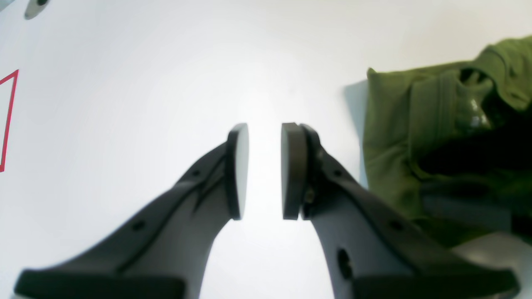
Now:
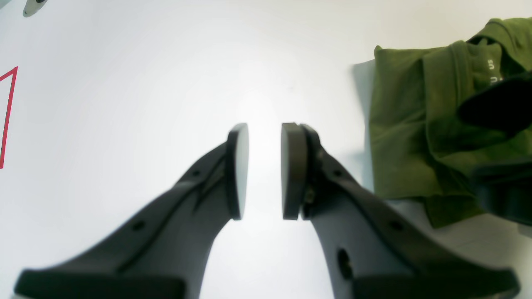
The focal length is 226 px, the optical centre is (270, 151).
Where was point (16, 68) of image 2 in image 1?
[16, 71]
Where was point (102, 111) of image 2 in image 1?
[102, 113]
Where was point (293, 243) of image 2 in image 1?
[292, 243]
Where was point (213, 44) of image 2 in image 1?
[212, 45]
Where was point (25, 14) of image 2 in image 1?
[26, 17]
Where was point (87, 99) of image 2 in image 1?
[88, 101]
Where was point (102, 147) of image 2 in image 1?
[103, 148]
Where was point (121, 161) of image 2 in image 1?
[121, 162]
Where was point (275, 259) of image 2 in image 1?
[275, 259]
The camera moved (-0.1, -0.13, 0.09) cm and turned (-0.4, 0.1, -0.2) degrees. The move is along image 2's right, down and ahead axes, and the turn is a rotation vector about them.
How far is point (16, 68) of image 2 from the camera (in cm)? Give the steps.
Match in image 1: (16, 71)
Lens distortion: too large to triangulate
Estimated depth ≈ 35.6 cm
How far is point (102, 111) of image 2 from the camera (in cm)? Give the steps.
Match in image 1: (102, 113)
Lens distortion: small
Corrected for the turn = (102, 113) rotated by (0.4, -0.1, 0.2) degrees = (101, 111)
Disparity in x = 101 − 102 = -1 px, too small to triangulate
Estimated depth ≈ 29.5 cm
